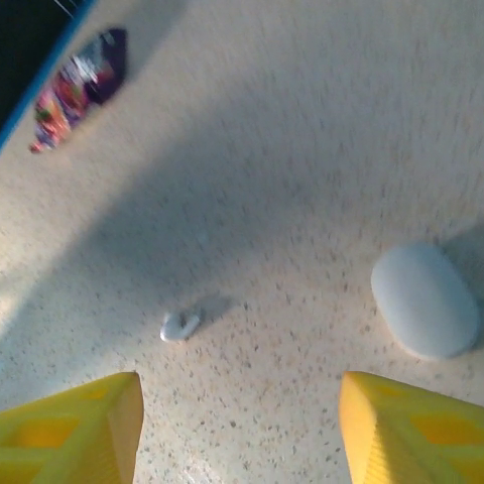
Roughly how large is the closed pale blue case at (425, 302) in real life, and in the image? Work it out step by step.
Physical size ≈ 6.0 cm
Edge pixels: (393, 247), (457, 355)
Apparent size = sqrt((457 - 393)^2 + (355 - 247)^2) = 126 px
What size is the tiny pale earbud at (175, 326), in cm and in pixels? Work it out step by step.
Physical size ≈ 2.8 cm
Edge pixels: (161, 327), (199, 325)
Apparent size = sqrt((199 - 161)^2 + (327 - 325)^2) = 38 px
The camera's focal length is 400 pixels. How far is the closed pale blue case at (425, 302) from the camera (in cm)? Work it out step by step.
Depth = focal length * physical size / apparent size = 400 * 6.0 / 126 = 19.0 cm
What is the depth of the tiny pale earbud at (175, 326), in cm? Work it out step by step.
Depth = focal length * physical size / apparent size = 400 * 2.8 / 38 = 29.5 cm
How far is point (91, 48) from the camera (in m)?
0.469
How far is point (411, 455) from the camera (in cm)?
5.7
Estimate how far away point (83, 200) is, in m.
0.425
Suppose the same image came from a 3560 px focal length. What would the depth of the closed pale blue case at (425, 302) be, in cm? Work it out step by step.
Depth = focal length * physical size / apparent size = 3560 * 6.0 / 126 = 169.5 cm
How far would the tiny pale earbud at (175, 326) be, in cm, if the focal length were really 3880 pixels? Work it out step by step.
Depth = focal length * physical size / apparent size = 3880 * 2.8 / 38 = 285.9 cm
